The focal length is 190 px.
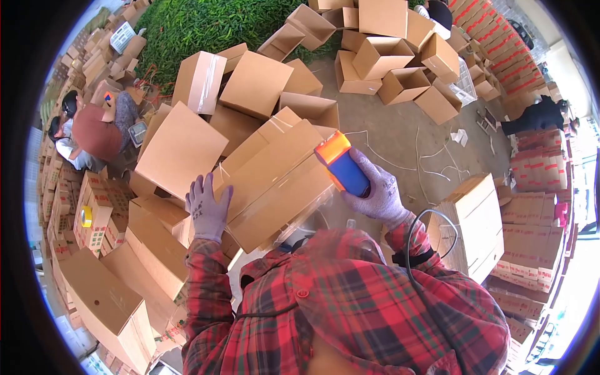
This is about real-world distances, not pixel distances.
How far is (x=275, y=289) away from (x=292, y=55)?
5.777 ft

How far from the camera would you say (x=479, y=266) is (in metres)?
0.648

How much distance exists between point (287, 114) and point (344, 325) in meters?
0.807

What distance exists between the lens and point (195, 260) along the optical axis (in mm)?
285

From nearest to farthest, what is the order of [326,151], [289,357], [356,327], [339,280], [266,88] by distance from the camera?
1. [289,357]
2. [356,327]
3. [339,280]
4. [326,151]
5. [266,88]

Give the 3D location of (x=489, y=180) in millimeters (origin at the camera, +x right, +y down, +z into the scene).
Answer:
(900, -57, 696)

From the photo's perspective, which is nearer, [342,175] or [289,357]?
[289,357]

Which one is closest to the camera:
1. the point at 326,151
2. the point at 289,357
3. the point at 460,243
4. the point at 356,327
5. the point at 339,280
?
the point at 289,357

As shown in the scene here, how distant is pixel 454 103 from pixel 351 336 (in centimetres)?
176.8

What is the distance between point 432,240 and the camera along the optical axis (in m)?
0.816

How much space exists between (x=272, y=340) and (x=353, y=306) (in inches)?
4.14

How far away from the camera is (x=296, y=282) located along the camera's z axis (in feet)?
0.813

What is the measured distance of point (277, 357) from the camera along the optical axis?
145 mm

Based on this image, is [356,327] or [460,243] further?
[460,243]

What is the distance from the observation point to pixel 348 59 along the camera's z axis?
1.189 m

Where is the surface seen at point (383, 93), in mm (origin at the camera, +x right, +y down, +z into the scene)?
(531, -780, 1314)

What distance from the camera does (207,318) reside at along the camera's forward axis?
0.247 meters

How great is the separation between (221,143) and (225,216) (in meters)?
0.523

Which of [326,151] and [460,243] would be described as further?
[460,243]

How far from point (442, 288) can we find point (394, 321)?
83 millimetres

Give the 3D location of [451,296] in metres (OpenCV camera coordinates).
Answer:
(0.170, 0.133, 0.171)

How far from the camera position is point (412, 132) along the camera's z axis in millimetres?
1398

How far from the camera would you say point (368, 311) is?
0.613ft
